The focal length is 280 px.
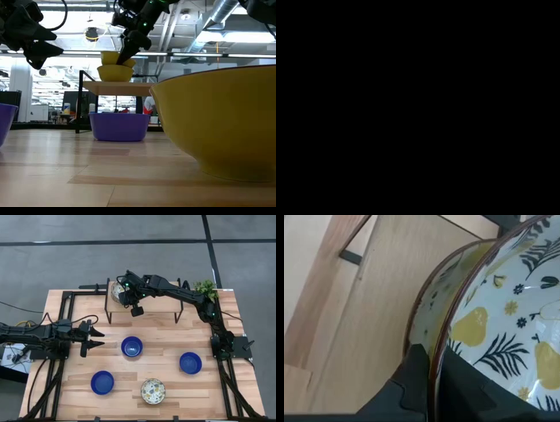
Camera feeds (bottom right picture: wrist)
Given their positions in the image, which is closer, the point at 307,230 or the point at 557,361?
the point at 557,361

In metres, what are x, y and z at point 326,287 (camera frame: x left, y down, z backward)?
(0.105, -0.034, -0.296)

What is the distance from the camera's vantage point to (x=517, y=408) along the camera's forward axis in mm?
63

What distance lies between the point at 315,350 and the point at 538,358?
0.22 m

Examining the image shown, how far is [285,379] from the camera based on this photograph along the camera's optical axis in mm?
270

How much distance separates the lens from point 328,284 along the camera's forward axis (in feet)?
0.98

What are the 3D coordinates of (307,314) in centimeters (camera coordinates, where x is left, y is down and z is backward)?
(12.2, -0.4, -28.5)

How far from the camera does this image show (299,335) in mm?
280

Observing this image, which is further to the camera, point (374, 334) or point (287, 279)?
point (287, 279)

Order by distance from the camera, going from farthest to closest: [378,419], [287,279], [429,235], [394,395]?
[287,279], [429,235], [394,395], [378,419]

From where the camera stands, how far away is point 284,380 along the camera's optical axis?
270mm

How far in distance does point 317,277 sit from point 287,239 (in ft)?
0.16

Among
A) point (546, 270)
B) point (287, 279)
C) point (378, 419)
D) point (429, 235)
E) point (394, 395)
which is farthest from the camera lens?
point (287, 279)

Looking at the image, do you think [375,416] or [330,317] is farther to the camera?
[330,317]

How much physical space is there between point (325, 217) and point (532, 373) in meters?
0.27

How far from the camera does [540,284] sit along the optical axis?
0.15 m

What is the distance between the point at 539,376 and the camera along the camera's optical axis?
15.7 cm

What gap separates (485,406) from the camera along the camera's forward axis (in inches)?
2.48

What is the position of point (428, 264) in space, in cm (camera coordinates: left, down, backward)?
(-0.4, -3.7, -18.6)

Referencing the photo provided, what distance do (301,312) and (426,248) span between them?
16.6cm

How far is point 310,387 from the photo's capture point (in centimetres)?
28.0

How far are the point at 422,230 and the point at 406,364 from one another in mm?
124

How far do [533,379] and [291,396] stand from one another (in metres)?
0.23
